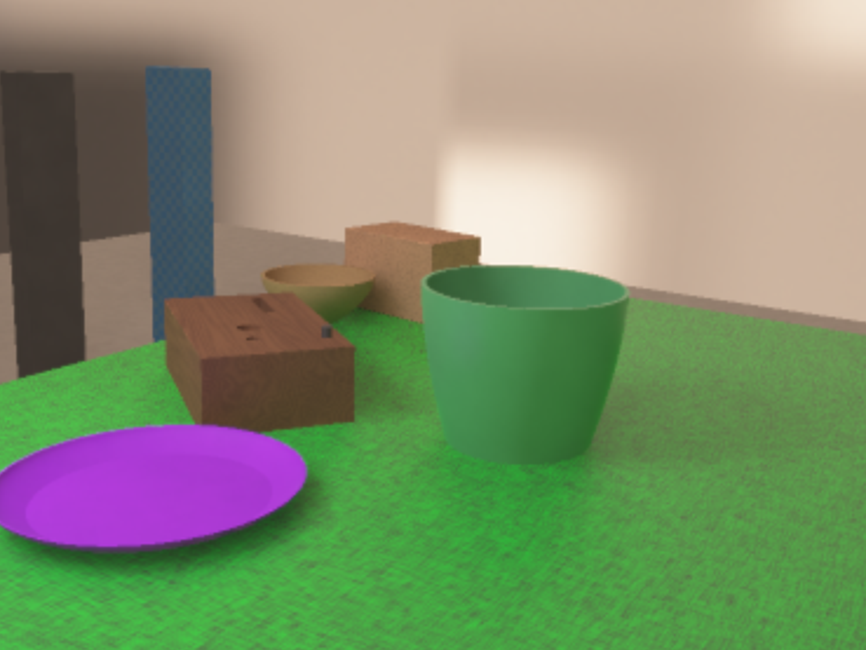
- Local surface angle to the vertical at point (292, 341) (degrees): 88
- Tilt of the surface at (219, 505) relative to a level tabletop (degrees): 0
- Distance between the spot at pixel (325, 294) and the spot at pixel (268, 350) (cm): 28
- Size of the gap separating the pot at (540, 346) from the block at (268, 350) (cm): 6
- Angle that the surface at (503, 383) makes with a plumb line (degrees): 10
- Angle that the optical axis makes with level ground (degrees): 15
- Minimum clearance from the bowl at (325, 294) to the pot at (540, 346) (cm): 26
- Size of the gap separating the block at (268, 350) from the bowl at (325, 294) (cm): 8
